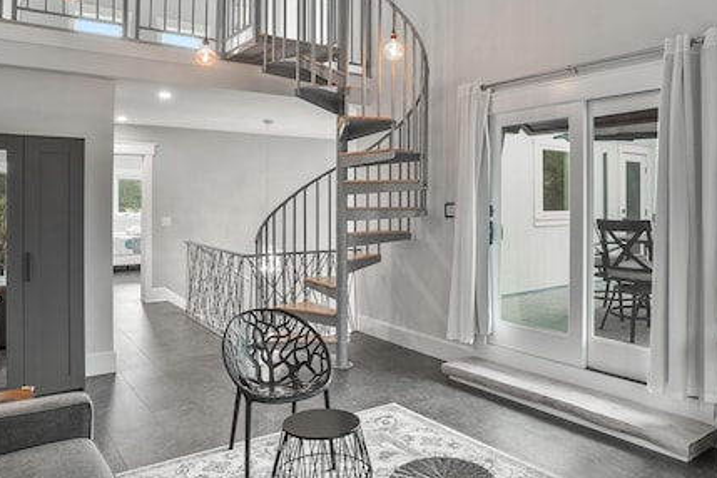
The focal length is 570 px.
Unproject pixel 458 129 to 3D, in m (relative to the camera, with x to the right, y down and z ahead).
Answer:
(0.87, -0.95, 4.83)

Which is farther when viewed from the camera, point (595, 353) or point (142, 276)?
point (142, 276)

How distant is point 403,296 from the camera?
5.69 meters

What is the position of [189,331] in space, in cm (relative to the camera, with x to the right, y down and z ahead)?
(-184, 101, 647)

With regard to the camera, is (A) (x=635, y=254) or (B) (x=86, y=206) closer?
(A) (x=635, y=254)

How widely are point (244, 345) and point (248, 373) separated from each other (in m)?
0.16

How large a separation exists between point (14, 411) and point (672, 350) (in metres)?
3.30

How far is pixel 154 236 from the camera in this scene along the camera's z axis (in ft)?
27.4

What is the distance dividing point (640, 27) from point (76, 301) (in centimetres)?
441

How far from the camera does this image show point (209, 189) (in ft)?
28.7

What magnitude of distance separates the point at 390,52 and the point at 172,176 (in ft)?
16.0

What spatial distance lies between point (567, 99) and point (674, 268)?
147cm

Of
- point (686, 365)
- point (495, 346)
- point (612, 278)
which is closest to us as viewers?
point (686, 365)

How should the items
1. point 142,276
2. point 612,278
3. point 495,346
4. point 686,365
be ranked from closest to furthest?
point 686,365, point 612,278, point 495,346, point 142,276

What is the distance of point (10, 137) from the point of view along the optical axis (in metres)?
4.06

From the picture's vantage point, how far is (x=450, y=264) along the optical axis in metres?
5.12

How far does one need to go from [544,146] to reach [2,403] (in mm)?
3732

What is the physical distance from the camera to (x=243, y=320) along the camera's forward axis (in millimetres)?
3420

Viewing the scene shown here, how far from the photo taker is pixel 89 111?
15.4 ft

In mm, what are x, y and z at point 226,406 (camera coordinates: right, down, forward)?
(-912, 1163, 4121)

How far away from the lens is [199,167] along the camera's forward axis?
8.60 metres

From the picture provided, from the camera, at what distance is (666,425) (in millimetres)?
3319

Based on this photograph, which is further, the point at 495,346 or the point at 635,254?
the point at 495,346
